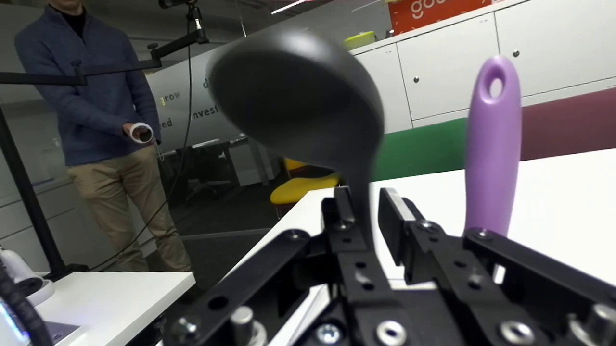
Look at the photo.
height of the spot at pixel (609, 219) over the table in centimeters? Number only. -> 0.0
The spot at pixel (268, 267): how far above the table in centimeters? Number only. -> 22.7
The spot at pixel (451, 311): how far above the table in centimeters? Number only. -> 21.4
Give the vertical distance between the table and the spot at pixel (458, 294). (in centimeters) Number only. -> 21.9
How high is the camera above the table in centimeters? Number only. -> 27.4
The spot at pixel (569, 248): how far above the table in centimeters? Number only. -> 0.0
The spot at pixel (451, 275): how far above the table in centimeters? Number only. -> 21.9
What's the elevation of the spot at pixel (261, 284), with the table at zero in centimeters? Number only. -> 22.7
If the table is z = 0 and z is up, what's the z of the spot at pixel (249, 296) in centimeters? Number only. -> 22.8
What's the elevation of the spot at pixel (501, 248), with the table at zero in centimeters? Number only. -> 21.0
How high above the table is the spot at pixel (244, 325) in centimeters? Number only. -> 22.6
